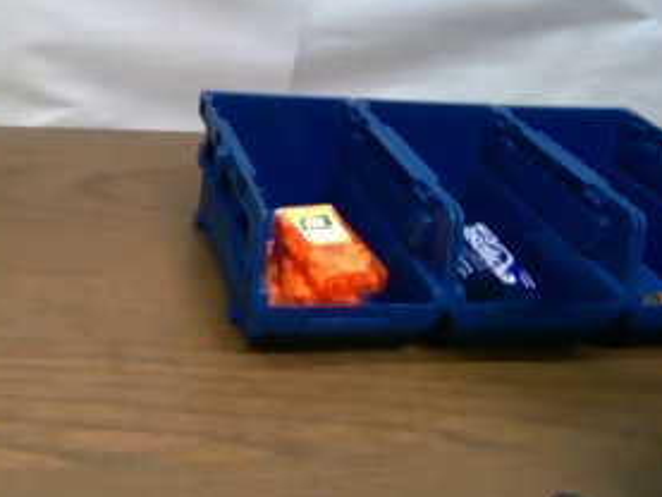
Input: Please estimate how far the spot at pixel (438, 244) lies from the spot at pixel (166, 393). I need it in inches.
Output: 6 in
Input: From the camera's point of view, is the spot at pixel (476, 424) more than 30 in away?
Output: No
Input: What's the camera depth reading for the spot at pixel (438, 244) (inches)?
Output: 16 in
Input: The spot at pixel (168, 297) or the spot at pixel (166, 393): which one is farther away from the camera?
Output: The spot at pixel (168, 297)
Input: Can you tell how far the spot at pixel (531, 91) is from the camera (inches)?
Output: 27 in
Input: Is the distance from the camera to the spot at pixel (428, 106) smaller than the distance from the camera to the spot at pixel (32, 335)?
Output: No
